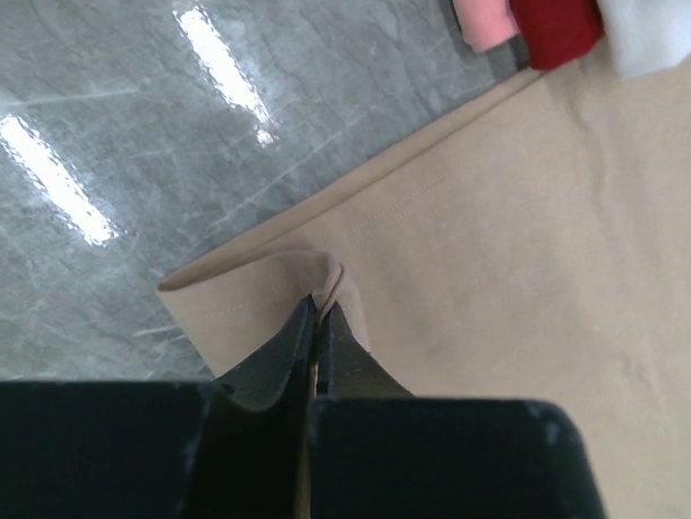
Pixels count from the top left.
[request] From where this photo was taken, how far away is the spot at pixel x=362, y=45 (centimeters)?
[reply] 18.4 centimeters
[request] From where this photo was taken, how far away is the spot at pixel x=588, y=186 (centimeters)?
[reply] 23.4 centimeters
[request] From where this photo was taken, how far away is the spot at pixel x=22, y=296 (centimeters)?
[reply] 17.5 centimeters
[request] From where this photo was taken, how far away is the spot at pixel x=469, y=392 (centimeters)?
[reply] 25.0 centimeters
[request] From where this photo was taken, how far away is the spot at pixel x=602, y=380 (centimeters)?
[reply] 27.7 centimeters
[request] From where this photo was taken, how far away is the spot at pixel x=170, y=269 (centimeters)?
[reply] 18.7 centimeters
